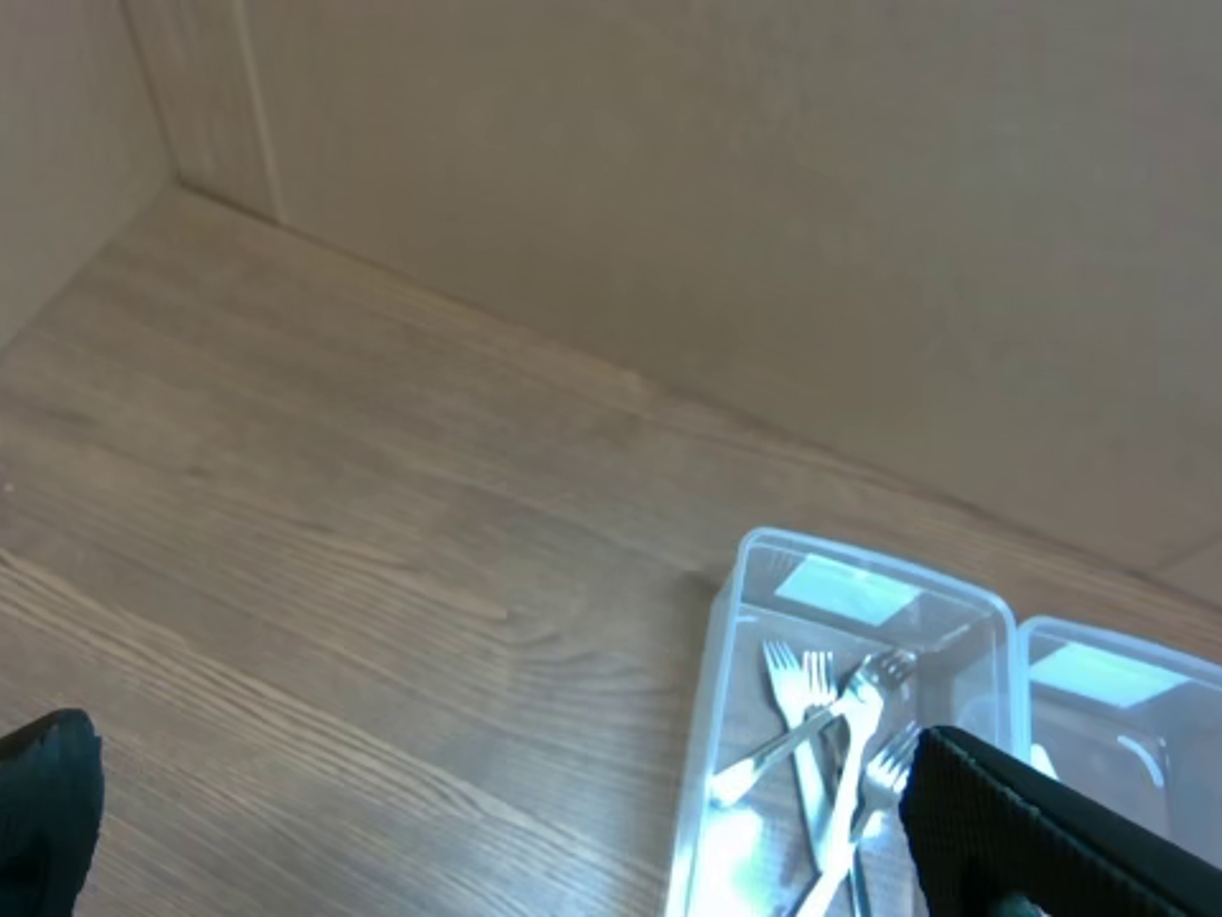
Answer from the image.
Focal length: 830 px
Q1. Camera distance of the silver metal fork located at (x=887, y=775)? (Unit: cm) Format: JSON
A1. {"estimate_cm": 57.8}

